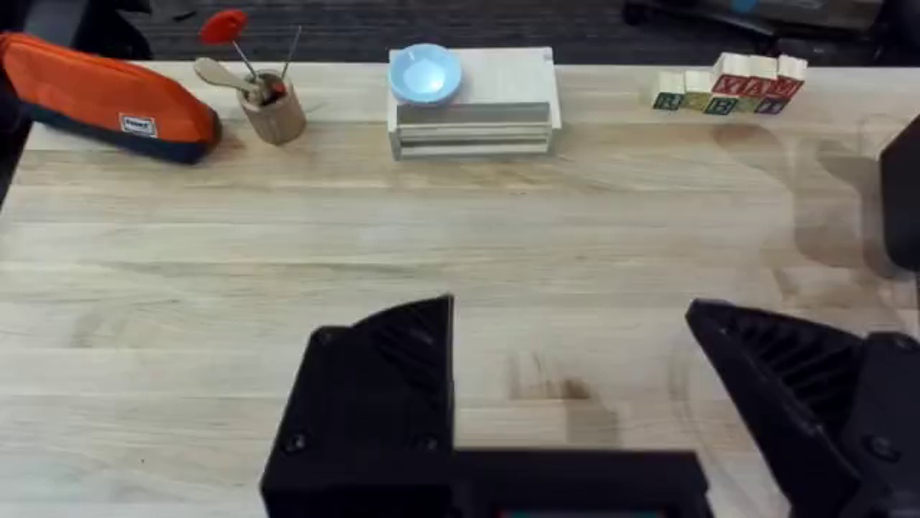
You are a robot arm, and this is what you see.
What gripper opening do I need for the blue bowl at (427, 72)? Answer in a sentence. The blue bowl at (427, 72) measures 7.9 cm across.
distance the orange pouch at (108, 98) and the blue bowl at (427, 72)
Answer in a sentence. Going straight from the orange pouch at (108, 98) to the blue bowl at (427, 72) covers 33.7 cm.
